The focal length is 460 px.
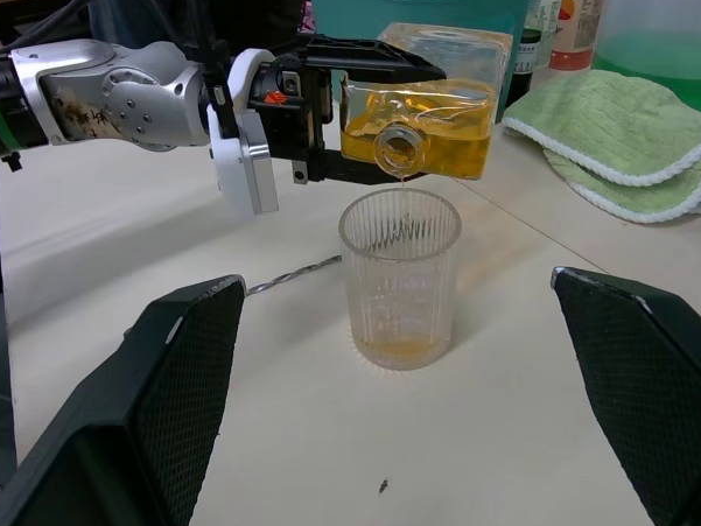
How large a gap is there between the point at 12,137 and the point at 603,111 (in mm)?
468

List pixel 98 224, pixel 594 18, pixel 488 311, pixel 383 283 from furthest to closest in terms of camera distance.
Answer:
pixel 594 18 → pixel 98 224 → pixel 488 311 → pixel 383 283

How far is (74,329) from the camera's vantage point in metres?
0.334

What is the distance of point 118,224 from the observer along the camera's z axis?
1.398 ft

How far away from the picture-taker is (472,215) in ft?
1.330

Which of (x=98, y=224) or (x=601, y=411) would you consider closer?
(x=601, y=411)

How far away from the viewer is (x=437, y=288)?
24.5 centimetres

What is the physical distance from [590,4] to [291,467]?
25.05 inches

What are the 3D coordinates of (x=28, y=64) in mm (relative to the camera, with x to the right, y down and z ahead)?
(-183, -113, 257)

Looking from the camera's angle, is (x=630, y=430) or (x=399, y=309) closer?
(x=630, y=430)

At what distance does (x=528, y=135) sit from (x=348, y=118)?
27.7cm

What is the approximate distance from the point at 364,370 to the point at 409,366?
0.029m

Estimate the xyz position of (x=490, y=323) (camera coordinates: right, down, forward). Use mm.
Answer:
(96, 41, 313)

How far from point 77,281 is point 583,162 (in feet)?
1.474

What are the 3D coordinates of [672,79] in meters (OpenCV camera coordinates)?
(0.321, -0.182, 0.442)

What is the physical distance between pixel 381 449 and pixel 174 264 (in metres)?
0.230

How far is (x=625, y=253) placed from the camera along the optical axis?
1.155 ft

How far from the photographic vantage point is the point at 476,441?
0.254 meters

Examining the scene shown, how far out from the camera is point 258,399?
11.12 inches

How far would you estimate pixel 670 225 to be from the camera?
37.1cm

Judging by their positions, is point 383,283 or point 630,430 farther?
point 383,283

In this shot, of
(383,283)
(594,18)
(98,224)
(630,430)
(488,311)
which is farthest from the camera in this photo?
(594,18)

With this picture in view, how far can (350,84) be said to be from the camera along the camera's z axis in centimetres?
24.1
